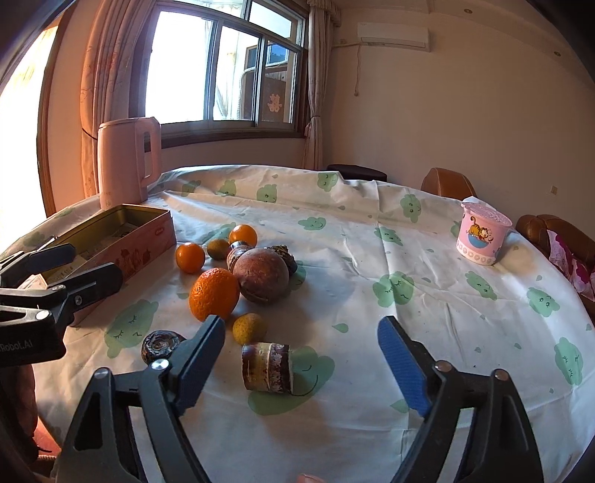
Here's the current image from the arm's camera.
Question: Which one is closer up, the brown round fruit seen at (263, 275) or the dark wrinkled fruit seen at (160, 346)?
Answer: the dark wrinkled fruit

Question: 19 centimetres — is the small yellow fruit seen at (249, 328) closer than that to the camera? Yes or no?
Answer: yes

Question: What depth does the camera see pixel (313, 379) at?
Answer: 13.9 centimetres

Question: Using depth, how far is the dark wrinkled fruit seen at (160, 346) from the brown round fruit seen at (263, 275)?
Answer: 9.8 centimetres

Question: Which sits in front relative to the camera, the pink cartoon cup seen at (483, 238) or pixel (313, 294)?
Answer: pixel (313, 294)

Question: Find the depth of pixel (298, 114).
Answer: 205.7 centimetres

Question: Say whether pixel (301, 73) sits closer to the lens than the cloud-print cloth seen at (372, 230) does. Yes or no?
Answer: no

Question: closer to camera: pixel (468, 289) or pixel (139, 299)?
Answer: pixel (139, 299)

